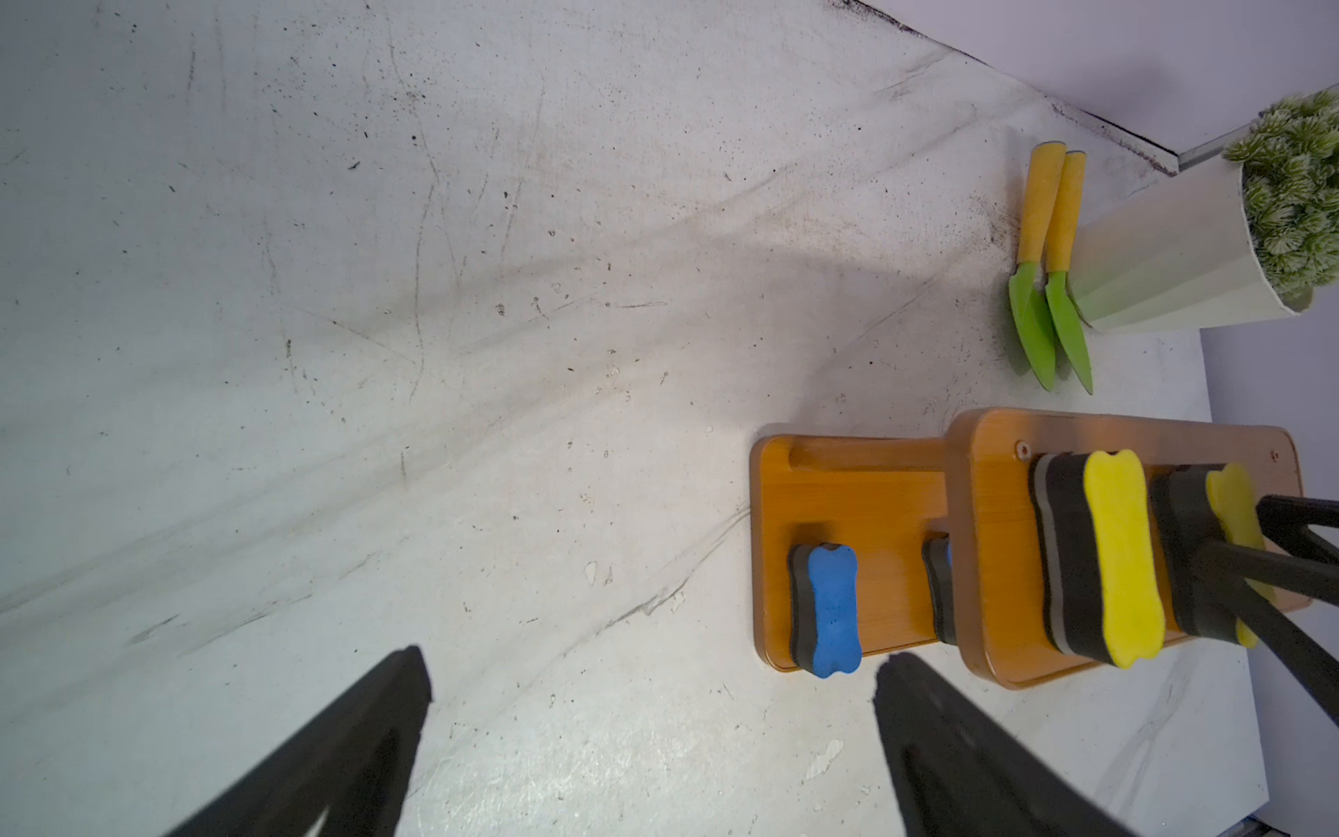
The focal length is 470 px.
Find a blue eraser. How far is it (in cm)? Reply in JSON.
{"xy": [825, 623], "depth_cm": 27.6}
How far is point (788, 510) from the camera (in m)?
0.30
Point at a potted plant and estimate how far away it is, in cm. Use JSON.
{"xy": [1215, 248], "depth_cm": 36.5}
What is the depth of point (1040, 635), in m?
0.18
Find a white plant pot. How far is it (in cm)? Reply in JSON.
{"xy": [1164, 271], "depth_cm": 39.5}
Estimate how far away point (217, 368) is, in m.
0.21
